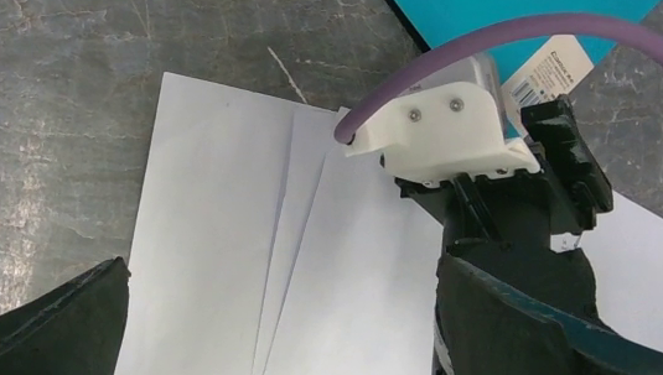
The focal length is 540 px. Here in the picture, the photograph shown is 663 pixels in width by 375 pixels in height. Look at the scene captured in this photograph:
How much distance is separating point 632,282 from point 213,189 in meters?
0.375

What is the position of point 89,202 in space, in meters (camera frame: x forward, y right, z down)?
(0.318, -0.149, 0.009)

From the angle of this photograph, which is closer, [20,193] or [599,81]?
[20,193]

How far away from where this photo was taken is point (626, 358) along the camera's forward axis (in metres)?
0.082

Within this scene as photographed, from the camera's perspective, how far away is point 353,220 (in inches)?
14.97

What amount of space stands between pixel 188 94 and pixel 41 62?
0.086 m

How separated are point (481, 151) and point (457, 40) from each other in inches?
1.95

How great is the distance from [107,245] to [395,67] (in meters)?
0.227

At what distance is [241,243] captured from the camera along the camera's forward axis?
355mm

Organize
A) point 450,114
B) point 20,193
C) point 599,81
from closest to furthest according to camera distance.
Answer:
point 450,114 → point 20,193 → point 599,81

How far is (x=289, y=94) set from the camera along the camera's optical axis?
35.6 cm

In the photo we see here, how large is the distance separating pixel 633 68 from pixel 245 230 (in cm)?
34.1

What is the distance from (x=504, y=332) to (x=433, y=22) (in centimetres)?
30.2

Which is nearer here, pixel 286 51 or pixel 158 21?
pixel 158 21

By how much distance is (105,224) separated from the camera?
1.059 ft

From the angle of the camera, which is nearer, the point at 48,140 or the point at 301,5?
the point at 48,140

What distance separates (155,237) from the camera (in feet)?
1.095

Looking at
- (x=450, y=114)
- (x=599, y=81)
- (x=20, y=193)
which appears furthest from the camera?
(x=599, y=81)

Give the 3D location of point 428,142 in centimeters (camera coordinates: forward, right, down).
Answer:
(24.6, 4.3, -2.0)

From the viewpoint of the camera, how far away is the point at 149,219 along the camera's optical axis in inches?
13.05

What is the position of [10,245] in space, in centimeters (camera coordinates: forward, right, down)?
(30.5, -19.2, 3.5)

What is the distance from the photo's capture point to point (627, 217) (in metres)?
0.472

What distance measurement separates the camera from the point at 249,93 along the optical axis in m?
0.345
